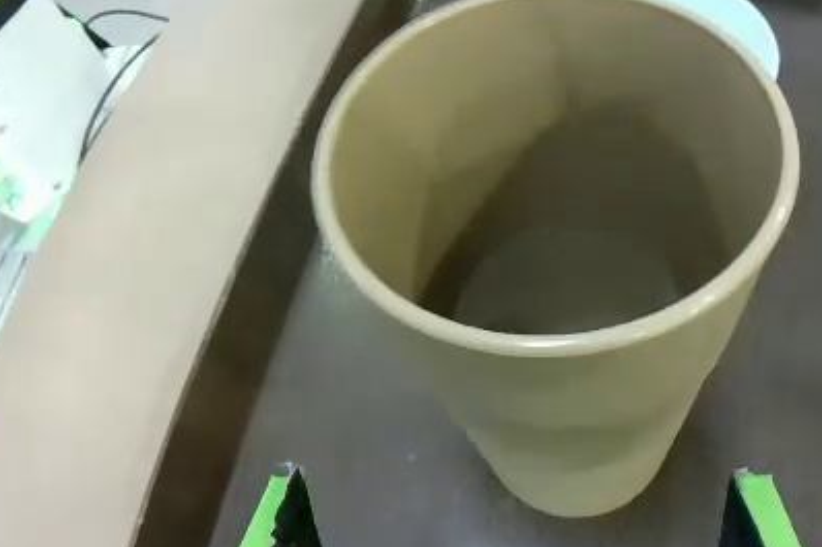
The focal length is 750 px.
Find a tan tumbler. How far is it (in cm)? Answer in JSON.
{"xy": [556, 176], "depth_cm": 20.4}
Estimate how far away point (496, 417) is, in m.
0.142
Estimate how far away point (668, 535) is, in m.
0.244
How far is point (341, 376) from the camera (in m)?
0.293
